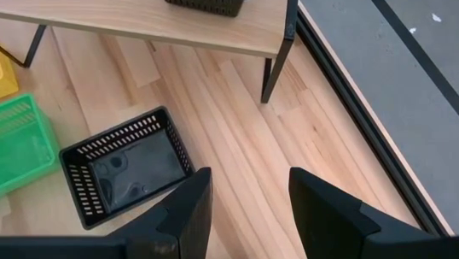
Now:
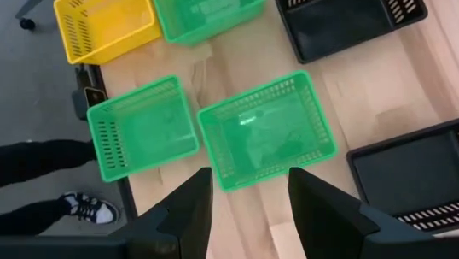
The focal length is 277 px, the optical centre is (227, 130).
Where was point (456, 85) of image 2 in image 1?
[241, 224]
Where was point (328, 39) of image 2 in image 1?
[130, 188]
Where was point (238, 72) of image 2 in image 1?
[38, 229]
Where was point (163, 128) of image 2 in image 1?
out of view
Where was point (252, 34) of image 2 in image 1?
[54, 187]
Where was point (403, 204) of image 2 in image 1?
out of view
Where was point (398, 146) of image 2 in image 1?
out of view
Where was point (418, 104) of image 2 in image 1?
[212, 246]
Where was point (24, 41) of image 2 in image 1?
out of view
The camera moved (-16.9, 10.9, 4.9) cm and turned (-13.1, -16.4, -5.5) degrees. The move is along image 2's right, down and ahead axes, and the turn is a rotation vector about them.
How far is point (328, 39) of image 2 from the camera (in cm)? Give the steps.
In image 1: (130, 188)
Lens distortion: small
Corrected for the turn = (130, 188) rotated by (13.1, 16.4, 5.5) degrees = (212, 117)
Disparity in x = 212 − 328 = -116 px
Pixels from centre = 212 − 227 = -15 px
Depth = (focal length × move right − pixels from centre × move ahead) / disparity = (277 × (-16.9) − (-15) × 4.9) / (-116) = (-4681.3 − (-73.5)) / (-116) = -4607.8 / (-116) = 39.7 cm
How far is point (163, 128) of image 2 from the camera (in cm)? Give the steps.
In image 1: out of view, so can't triangulate
Depth ≈ 43.4 cm
